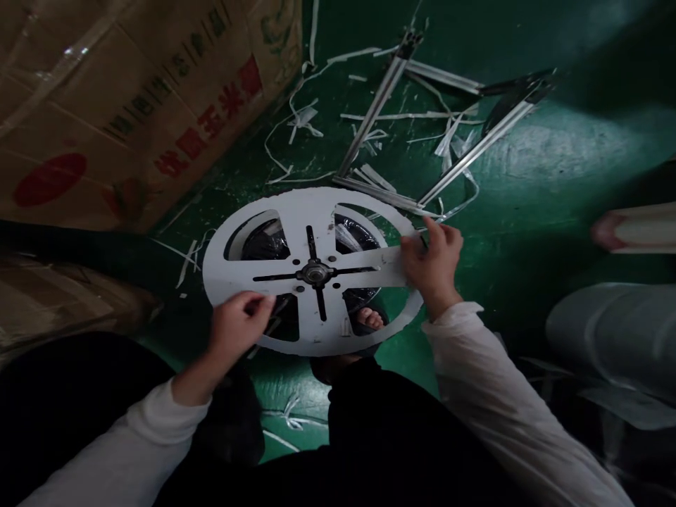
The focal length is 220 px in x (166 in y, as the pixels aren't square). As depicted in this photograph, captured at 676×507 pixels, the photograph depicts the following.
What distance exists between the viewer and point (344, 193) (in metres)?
0.368

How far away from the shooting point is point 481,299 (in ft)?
2.019

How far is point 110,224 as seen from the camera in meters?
0.329

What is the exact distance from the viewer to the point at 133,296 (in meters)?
0.432

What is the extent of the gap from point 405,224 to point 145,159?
1.384 ft

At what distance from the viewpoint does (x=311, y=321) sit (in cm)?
37.2

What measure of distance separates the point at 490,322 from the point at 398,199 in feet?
1.576

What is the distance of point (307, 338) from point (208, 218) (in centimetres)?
42.0

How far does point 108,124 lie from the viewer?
0.224 m

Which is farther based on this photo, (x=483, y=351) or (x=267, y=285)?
(x=267, y=285)

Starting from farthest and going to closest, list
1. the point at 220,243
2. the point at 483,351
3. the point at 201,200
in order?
1. the point at 201,200
2. the point at 220,243
3. the point at 483,351

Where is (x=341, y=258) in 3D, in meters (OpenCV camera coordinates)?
(0.004, 0.010, 0.370)

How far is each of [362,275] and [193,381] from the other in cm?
28.6

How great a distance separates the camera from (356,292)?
1.517 feet

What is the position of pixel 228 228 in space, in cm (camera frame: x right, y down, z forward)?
(-18.0, -5.4, 34.3)

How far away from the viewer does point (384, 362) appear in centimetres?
57.0

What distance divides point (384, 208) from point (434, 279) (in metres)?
0.164

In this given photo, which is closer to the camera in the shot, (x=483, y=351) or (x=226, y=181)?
(x=483, y=351)

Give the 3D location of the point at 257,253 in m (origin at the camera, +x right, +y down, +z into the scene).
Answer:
(-0.156, 0.001, 0.411)

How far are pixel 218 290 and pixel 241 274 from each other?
51 mm

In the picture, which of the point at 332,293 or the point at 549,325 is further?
the point at 549,325

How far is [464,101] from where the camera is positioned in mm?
571

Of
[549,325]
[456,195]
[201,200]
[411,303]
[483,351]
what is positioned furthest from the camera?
[549,325]
